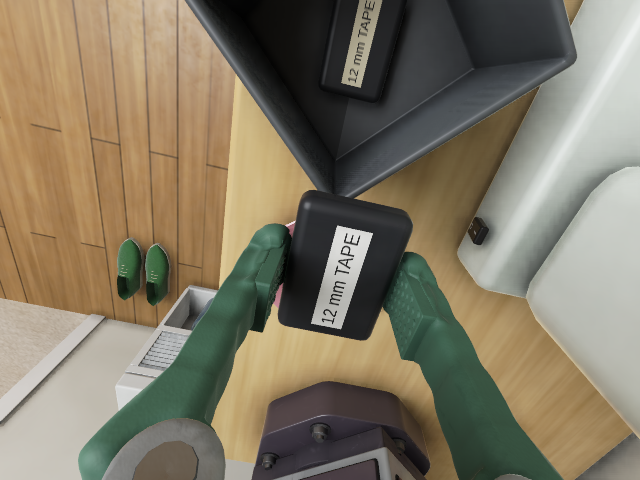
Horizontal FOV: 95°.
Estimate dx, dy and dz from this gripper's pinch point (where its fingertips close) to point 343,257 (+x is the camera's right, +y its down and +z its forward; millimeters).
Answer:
(1, -6, -17)

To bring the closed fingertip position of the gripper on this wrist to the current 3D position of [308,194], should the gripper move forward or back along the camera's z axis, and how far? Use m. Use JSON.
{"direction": "back", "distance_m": 0.022}

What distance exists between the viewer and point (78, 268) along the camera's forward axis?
1.281 metres

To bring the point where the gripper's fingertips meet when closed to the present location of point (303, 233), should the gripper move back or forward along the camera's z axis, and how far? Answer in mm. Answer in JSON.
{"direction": "back", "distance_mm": 20}

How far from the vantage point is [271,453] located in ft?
1.240

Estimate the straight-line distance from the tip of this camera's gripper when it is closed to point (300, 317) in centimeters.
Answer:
2.8

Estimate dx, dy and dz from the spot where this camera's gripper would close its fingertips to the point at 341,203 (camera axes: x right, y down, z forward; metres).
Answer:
(0.000, -0.026, -0.023)

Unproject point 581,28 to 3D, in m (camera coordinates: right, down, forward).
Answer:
(0.166, -0.134, 0.188)

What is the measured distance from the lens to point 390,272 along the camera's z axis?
0.121m

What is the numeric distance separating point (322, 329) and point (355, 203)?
0.061 meters

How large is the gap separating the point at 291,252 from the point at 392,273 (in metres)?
0.042

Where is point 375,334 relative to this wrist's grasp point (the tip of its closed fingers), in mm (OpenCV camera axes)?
(55, 96, 206)

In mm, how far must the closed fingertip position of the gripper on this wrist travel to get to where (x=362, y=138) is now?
142

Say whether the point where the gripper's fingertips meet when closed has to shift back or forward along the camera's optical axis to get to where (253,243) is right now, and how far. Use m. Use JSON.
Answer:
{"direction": "back", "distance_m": 0.018}

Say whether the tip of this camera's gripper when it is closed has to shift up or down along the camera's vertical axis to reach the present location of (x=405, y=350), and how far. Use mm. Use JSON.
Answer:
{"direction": "down", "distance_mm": 27}

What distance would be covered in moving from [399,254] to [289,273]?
1.80 inches

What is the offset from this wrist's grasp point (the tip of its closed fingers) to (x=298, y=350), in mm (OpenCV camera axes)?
(-34, 121, 223)

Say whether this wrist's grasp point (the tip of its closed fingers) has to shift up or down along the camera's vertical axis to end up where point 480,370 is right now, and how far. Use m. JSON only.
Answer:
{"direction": "down", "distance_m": 0.025}

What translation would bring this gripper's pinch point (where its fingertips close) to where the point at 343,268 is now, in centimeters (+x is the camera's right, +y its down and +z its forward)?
(0.1, -0.1, -1.5)

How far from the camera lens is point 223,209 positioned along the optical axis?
1.124m
